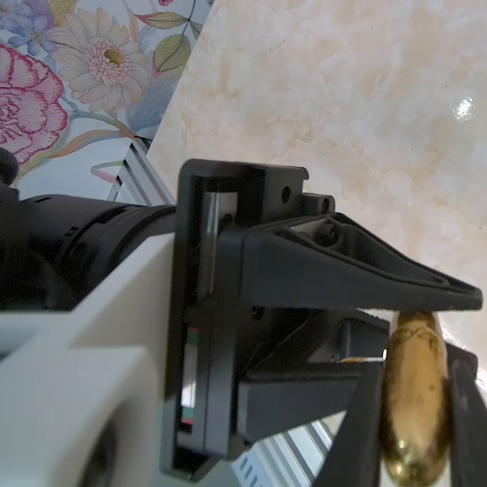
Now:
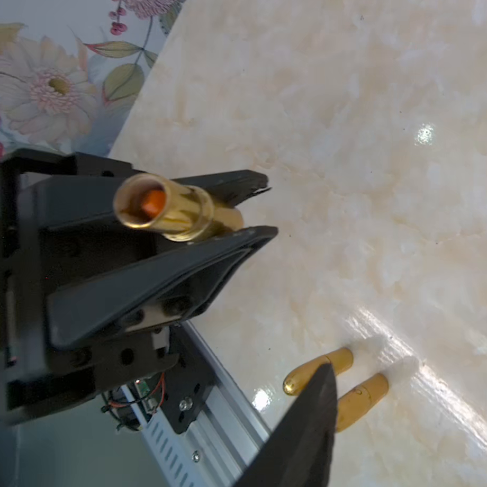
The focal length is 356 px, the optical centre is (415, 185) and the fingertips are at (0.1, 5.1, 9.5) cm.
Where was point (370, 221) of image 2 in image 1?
[409, 200]
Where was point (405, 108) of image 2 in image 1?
[450, 81]
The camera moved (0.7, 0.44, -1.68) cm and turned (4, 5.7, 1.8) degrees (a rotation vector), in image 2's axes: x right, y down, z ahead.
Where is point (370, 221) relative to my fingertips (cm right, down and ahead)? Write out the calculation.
Match in image 1: (409, 200)
Lens distortion: small
Without the rotation = (409, 200) rotated by (-4, -5.7, -1.8) degrees = (374, 226)
Parallax in y = 226 - 221 = 5 px, too small to triangulate
Depth ≈ 33.2 cm
Right of the camera ≈ -4.2 cm
Down from the camera ≈ 3.1 cm
From the fingertips = (right, down, depth) - fingertips = (-4.2, 3.1, 33.2) - (0.1, 5.1, 9.5) = (-4.3, -2.0, 23.7) cm
If I closed now, would that point be between the fingertips? no
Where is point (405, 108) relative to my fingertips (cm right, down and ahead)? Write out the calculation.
Match in image 1: (450, 81)
Lens distortion: small
Without the rotation = (450, 81) rotated by (-4, -5.7, -1.8) degrees = (411, 107)
Parallax in x = 411 - 405 = 6 px, too small to triangulate
Depth ≈ 33.7 cm
Right of the camera ≈ -0.9 cm
Down from the camera ≈ -6.8 cm
From the fingertips = (right, down, depth) - fingertips = (-0.9, -6.8, 33.7) - (0.1, 5.1, 9.5) = (-1.0, -11.9, 24.2) cm
If I closed now, would that point be between the fingertips? no
